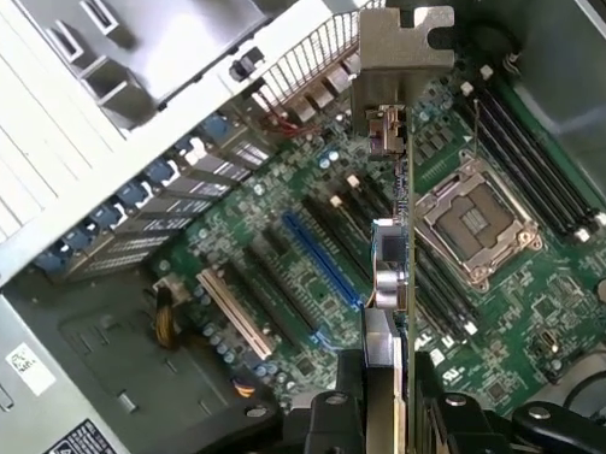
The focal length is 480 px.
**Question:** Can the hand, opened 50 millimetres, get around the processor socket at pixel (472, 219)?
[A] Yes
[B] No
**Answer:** B

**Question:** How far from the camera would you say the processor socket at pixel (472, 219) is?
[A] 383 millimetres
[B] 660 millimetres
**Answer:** A

